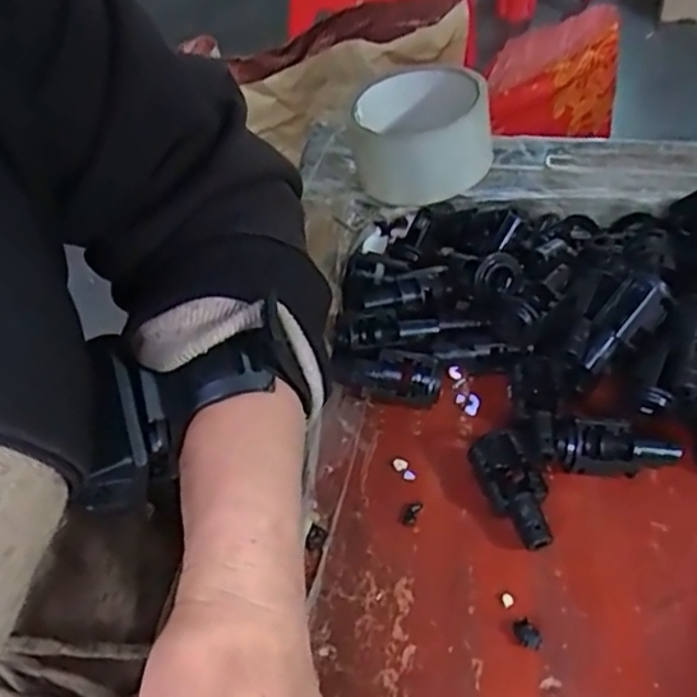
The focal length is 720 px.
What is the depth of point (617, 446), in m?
0.326
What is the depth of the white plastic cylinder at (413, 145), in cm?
45.5
